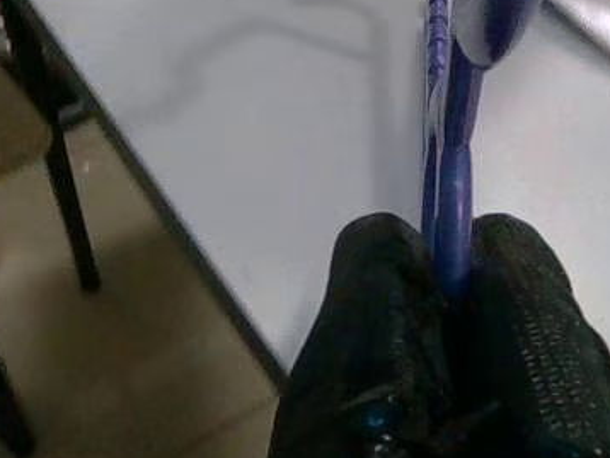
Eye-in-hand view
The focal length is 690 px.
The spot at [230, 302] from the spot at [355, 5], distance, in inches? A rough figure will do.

5

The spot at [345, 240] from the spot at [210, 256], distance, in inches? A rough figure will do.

4

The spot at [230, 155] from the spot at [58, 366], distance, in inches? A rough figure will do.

32

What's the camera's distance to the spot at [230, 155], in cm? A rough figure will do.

21

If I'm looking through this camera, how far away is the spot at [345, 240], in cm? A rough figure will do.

9

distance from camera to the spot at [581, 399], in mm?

59

